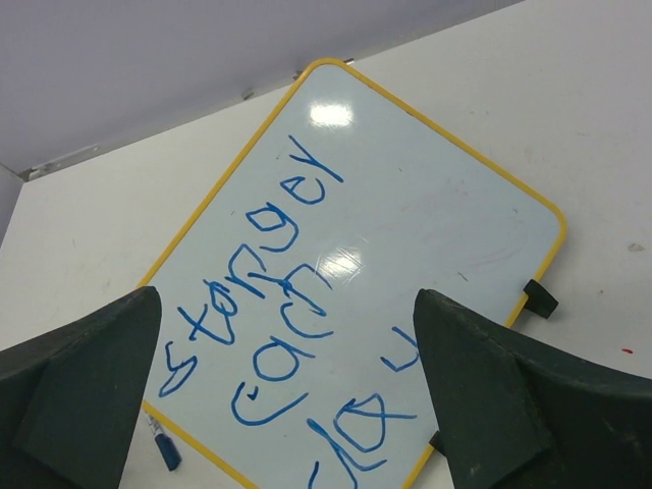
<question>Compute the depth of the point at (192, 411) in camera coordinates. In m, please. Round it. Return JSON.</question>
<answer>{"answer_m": 0.35}</answer>
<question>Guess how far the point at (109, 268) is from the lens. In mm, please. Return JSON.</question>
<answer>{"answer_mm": 644}</answer>
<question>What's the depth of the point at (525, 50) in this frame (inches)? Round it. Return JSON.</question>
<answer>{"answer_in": 22}</answer>
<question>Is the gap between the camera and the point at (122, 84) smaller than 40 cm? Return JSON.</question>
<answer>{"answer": false}</answer>
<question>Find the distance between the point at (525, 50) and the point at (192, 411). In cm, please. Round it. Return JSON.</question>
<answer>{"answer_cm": 57}</answer>
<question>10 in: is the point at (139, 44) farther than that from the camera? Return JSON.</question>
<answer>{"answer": true}</answer>
